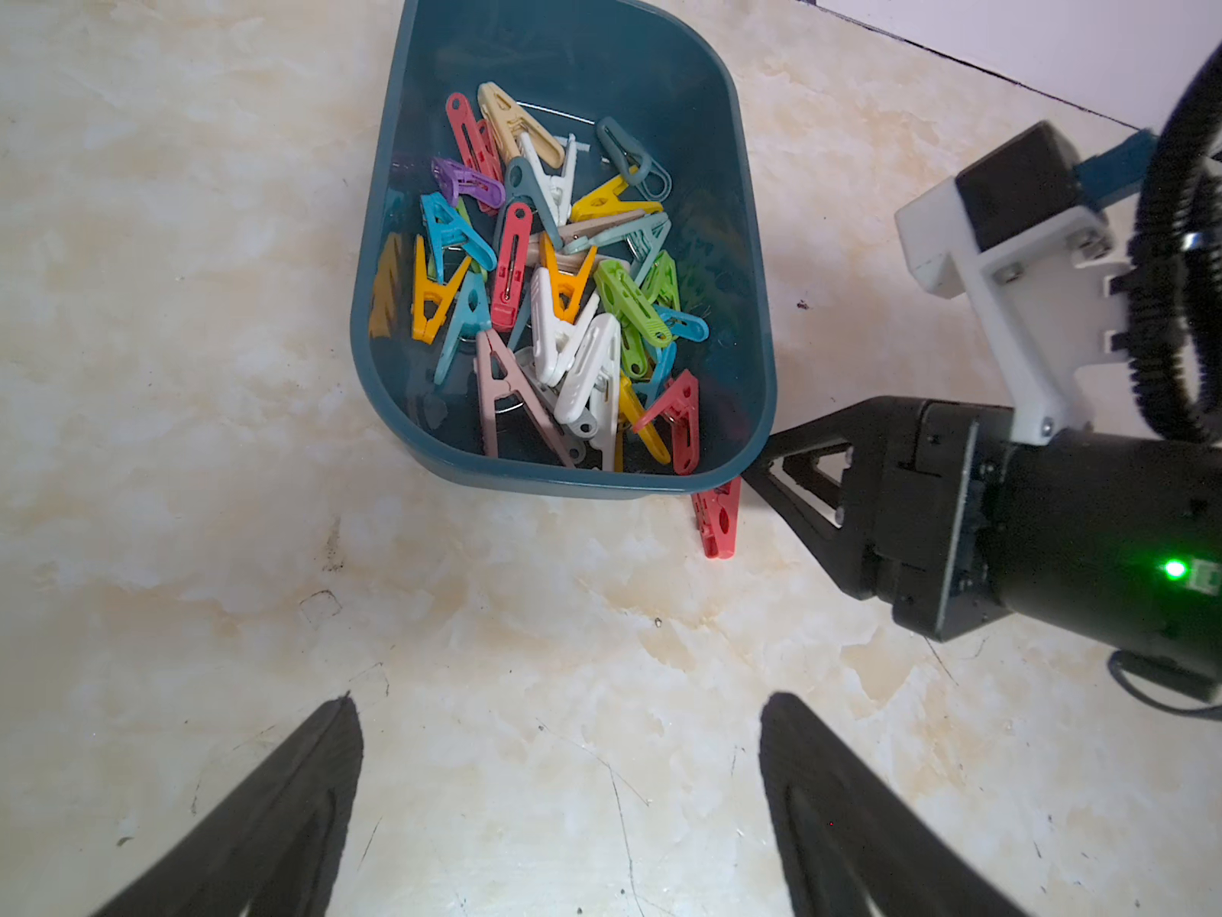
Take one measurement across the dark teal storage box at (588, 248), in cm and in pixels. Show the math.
True size: about 16.0 cm
Opposite edges: (361, 248), (759, 248)
Apparent size = 759 - 361 = 398 px
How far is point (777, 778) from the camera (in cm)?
8.9
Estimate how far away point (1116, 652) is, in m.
0.14
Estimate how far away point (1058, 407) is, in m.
0.15
